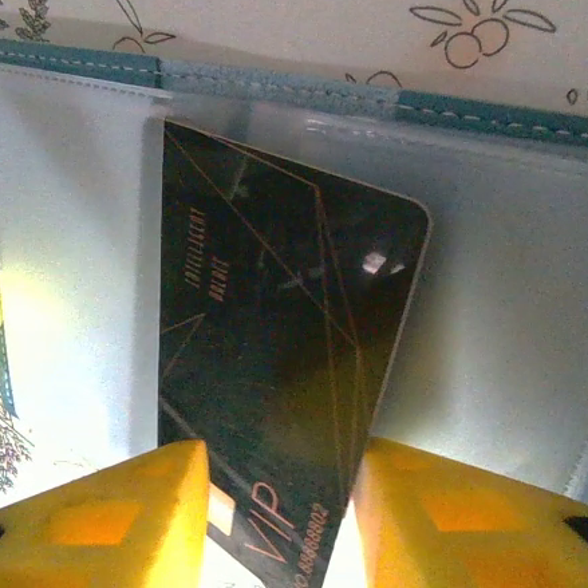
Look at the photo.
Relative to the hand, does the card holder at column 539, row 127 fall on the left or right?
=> The side of the gripper that the card holder at column 539, row 127 is on is the right.
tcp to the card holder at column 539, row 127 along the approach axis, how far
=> Depth-wise, along the approach, the card holder at column 539, row 127 lies in front of the fingers by 5 millimeters.
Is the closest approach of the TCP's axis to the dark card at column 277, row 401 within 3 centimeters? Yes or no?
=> yes
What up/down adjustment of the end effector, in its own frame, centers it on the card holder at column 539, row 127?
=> The TCP, moving up or down in the end effector's frame to center on the card holder at column 539, row 127, needs to go 58 millimeters up.
